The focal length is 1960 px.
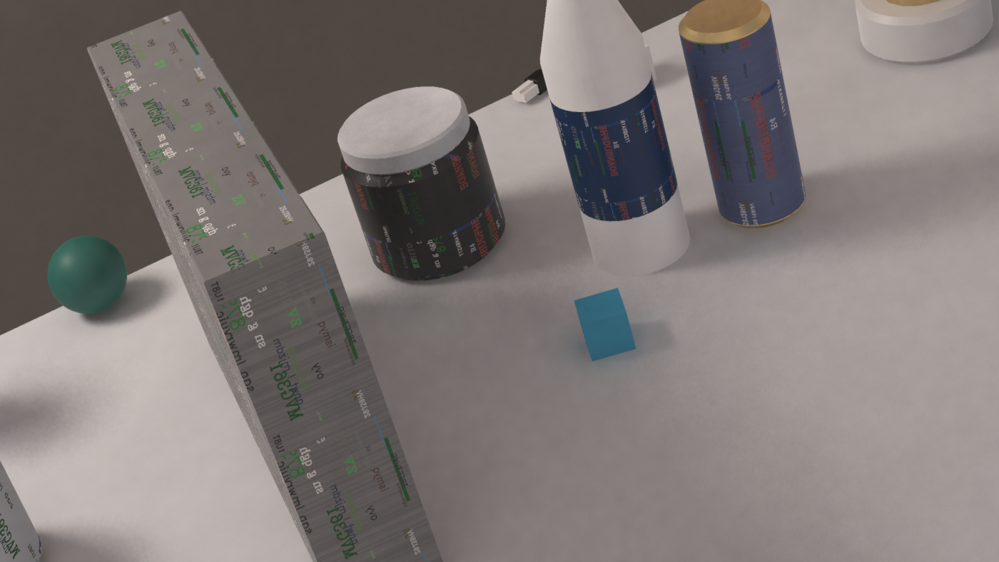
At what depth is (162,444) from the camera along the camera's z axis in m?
1.14

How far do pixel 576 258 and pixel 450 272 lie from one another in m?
0.08

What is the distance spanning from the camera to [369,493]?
37.11 inches

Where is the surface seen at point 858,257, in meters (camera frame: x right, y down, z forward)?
(0.205, -0.013, 1.121)

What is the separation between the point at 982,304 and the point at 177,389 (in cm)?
47.7

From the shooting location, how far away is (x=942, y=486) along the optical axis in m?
0.95

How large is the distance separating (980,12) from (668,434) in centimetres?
41.2

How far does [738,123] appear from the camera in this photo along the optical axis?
3.693ft

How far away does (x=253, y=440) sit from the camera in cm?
112.2

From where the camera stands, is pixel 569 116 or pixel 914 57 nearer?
pixel 569 116

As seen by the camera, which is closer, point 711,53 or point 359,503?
point 359,503

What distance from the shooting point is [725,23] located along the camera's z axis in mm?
1104

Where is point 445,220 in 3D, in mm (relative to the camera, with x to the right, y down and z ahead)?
(-33, -37, 1186)

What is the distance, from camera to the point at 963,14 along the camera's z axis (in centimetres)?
125.9

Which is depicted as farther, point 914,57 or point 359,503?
point 914,57

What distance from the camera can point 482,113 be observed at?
137.3cm

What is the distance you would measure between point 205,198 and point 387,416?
0.13m
